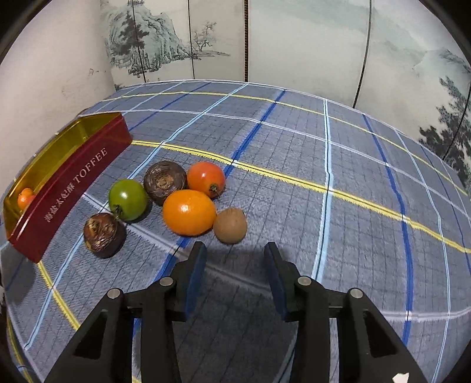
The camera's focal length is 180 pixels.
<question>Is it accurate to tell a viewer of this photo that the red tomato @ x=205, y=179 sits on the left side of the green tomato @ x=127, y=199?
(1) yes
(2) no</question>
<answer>2</answer>
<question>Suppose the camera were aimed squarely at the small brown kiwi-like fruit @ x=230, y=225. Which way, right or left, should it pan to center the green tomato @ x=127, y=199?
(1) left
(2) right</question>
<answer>1</answer>
